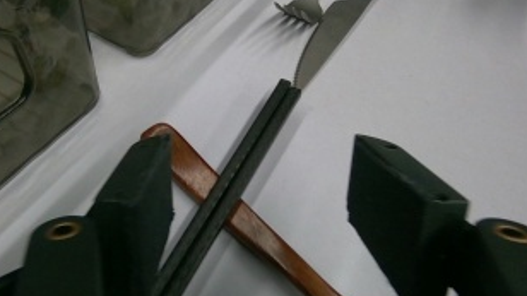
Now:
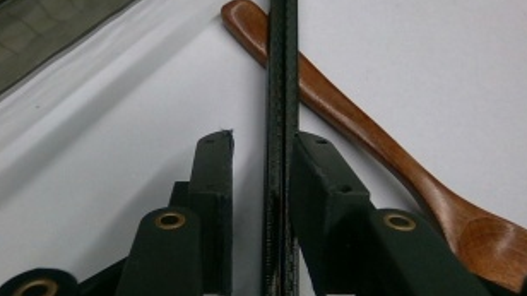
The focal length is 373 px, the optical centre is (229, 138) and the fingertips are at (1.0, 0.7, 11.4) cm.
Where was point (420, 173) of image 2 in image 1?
[326, 294]
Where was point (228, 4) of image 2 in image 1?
[148, 130]
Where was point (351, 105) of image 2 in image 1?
[273, 234]
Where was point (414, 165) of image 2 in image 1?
[322, 286]
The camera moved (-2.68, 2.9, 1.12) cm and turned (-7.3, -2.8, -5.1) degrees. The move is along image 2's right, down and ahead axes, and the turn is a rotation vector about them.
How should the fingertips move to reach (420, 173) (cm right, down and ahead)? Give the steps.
Same point in image 1: (326, 294)
Lens distortion: small
With the camera's turn undone = (326, 294) rotated by (7.3, 2.8, 5.1) degrees = (329, 251)
Disparity in x = 329 - 420 = -91 px
Pixels from centre = 329 - 229 = 100 px
Depth = (focal length * move right - pixels from centre * move ahead) / disparity = (373 * (-2.68) - 100 * 1.12) / (-91) = (-999.64 - 112) / (-91) = -1111.64 / (-91) = 12.2 cm
Right of the camera = (x - centre x) * depth / focal length = (420 - 229) * 12.2 / 373 = 6.2 cm
Down from the camera = (y - centre y) * depth / focal length = (173 - 138) * 12.2 / 373 = 1.1 cm
From the fingertips = (right, down, depth) - fingertips = (6.2, 1.1, 12.2) - (1.0, 0.7, 11.4) = (5.2, 0.4, 0.8) cm
Would the fingertips close on that exact spot? no
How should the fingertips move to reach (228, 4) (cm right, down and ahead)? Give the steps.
Same point in image 1: (148, 130)
Lens distortion: small
With the camera's turn undone = (148, 130) rotated by (7.3, 2.8, 5.1) degrees = (169, 76)
Disparity in y = 76 - 4 = 72 px
Pixels from centre = 76 - 138 = -62 px
Depth = (focal length * move down - pixels from centre * move ahead) / disparity = (373 * 2.9 - (-62) * 1.12) / 72 = (1081.7 - (-69.44)) / 72 = 1151.14 / 72 = 16.0 cm
Right of the camera = (x - centre x) * depth / focal length = (228 - 229) * 16.0 / 373 = 0.0 cm
Down from the camera = (y - centre y) * depth / focal length = (4 - 138) * 16.0 / 373 = -5.7 cm
From the fingertips = (right, down, depth) - fingertips = (0.0, -5.7, 16.0) - (1.0, 0.7, 11.4) = (-1.0, -6.4, 4.6) cm
Would the fingertips close on that exact spot? no
